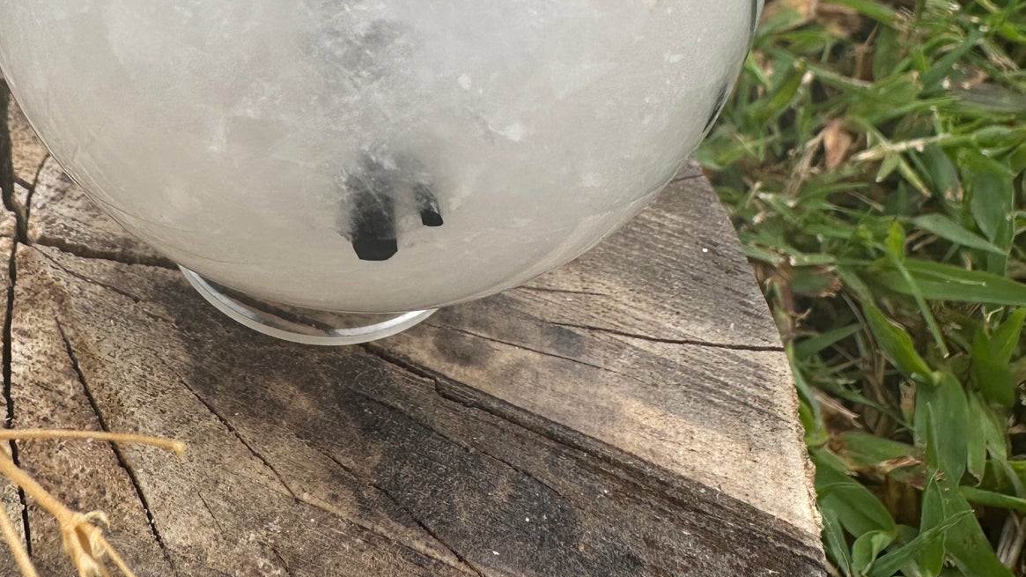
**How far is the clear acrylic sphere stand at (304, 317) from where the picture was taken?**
About 24.0 centimetres.

